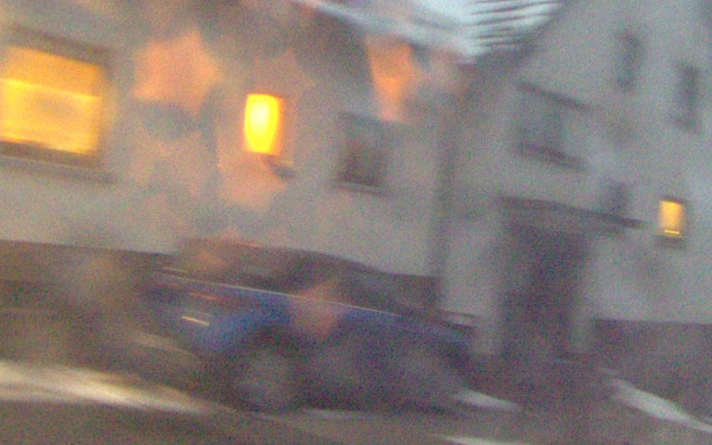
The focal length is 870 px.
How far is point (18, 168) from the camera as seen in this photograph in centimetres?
993

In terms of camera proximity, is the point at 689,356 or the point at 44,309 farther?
the point at 689,356

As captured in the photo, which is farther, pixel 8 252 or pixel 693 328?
pixel 693 328

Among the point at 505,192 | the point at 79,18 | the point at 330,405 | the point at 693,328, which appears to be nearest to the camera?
the point at 330,405

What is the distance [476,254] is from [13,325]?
646 centimetres

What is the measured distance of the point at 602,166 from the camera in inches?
589

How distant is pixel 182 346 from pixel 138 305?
0.83 m

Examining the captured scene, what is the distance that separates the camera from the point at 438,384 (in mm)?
10259

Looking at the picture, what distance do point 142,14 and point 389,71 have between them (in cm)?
372

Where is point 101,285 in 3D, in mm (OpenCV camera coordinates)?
(-2771, 716, 10496)

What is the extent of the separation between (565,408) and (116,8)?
770cm

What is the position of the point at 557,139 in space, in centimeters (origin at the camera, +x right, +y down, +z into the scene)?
(335, -134, 1422)

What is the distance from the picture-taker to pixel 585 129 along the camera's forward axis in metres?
15.2

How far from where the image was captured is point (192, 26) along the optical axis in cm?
1109

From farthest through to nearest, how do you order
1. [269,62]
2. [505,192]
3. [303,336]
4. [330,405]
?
[505,192]
[269,62]
[330,405]
[303,336]

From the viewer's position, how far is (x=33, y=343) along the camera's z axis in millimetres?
10043

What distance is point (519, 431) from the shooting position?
967 centimetres

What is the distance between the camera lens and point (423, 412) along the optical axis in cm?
980

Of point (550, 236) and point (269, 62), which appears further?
point (550, 236)

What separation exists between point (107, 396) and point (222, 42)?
472 cm

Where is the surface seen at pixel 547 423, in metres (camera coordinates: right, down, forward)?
(2.43, 2.46, 10.72)

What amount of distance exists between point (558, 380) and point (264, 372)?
6.24 m

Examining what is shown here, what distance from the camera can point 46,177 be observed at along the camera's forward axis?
33.2 feet
